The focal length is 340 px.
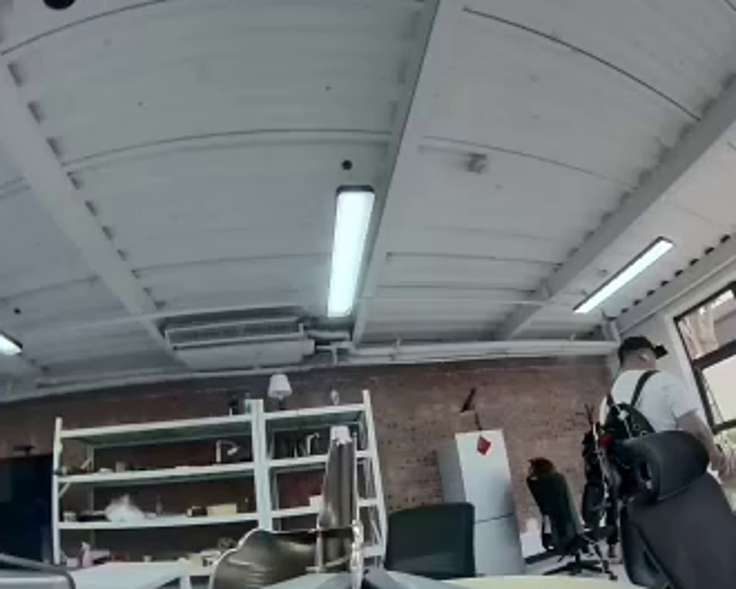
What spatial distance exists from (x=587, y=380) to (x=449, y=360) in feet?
6.977

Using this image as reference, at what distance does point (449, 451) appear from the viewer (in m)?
3.033

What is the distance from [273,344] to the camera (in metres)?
3.141

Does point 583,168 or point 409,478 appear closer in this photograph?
point 583,168

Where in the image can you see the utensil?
[340, 503]

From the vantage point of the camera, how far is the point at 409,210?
249.8 centimetres

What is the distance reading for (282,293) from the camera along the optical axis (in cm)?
305.1

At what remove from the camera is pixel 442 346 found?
12.050 feet

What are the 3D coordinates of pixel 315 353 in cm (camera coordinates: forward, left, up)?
(359.9, 57.0, -62.4)

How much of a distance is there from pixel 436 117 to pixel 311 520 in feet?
11.146

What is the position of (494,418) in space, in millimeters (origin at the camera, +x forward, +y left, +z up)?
(3668, -1518, -1402)

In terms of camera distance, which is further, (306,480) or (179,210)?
(306,480)

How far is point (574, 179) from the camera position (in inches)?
91.67

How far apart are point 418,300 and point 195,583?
11.489 ft

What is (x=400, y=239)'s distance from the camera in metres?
2.738

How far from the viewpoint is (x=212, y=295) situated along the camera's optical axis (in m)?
2.893

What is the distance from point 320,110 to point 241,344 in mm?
2128

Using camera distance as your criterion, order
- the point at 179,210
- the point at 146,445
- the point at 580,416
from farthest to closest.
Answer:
the point at 580,416 → the point at 146,445 → the point at 179,210
